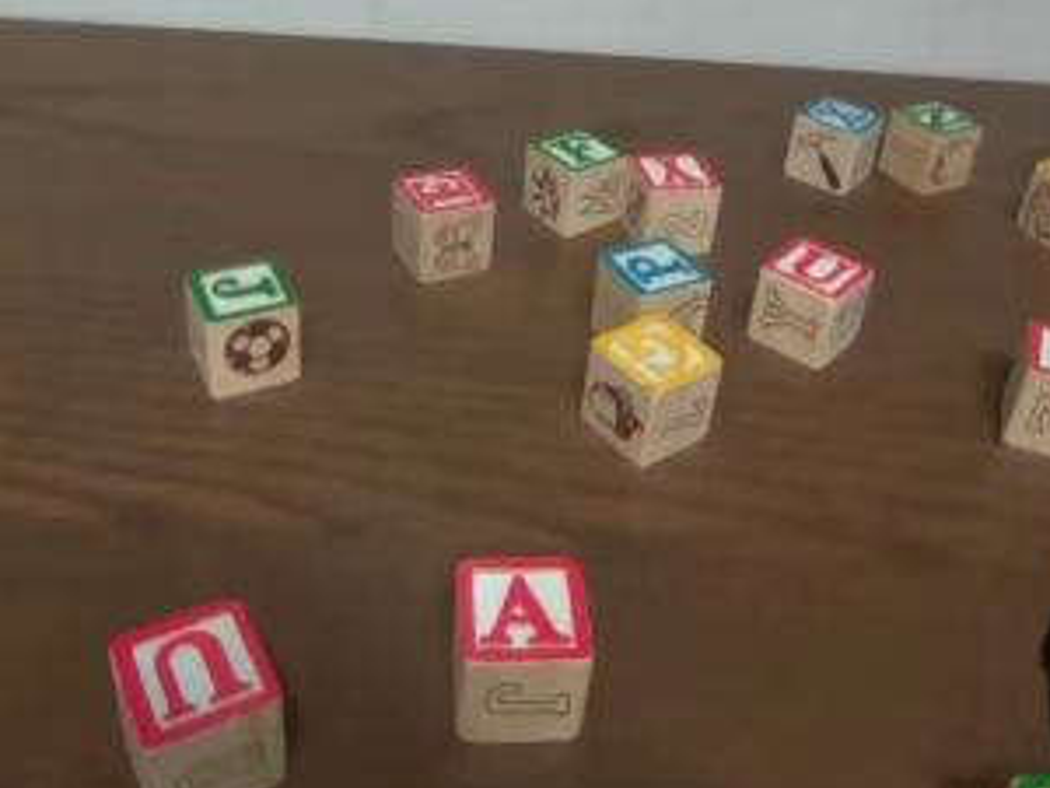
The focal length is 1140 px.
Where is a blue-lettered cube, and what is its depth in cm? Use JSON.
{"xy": [656, 281], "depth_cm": 37.7}
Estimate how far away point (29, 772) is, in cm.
25.4
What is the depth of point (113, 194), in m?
0.47
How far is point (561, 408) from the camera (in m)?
0.37
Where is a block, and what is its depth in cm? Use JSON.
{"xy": [197, 681], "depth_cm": 24.2}
